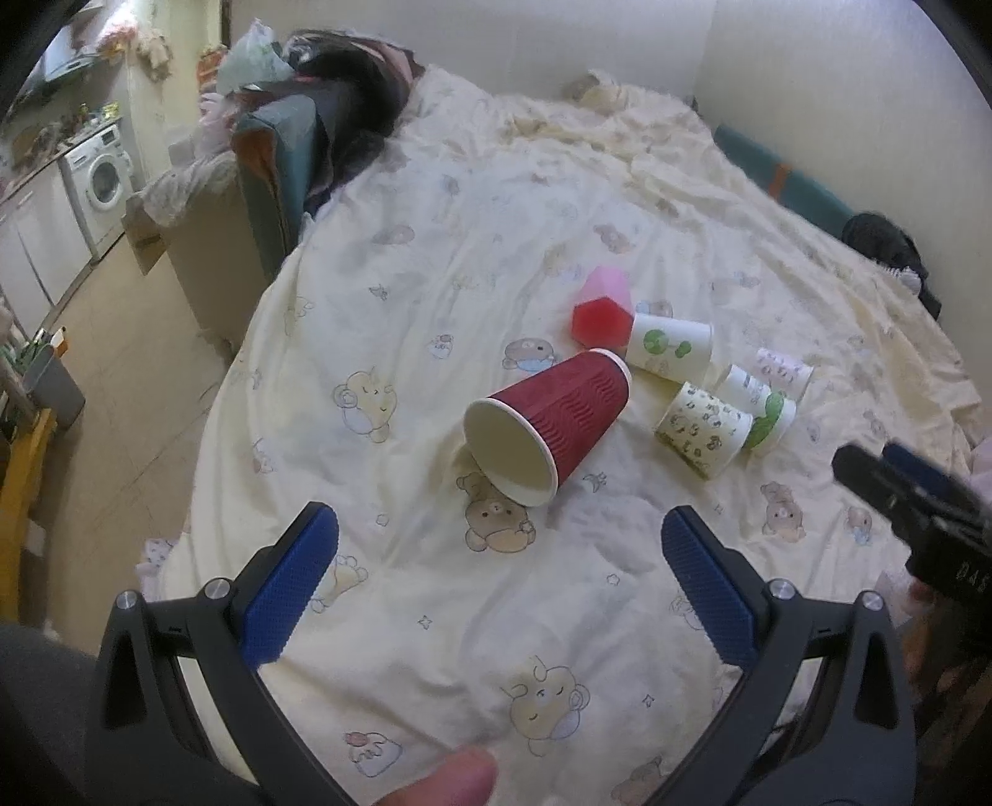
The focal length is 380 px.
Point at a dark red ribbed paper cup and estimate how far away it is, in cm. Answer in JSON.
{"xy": [555, 422], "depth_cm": 23.5}
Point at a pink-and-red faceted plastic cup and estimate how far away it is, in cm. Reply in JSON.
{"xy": [601, 310], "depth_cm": 35.4}
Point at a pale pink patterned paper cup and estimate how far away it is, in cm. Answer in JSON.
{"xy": [784, 370], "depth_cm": 32.7}
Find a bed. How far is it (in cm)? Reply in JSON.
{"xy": [558, 204], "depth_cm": 57.7}
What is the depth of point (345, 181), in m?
0.52
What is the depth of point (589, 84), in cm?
109.9
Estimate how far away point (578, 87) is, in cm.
115.1
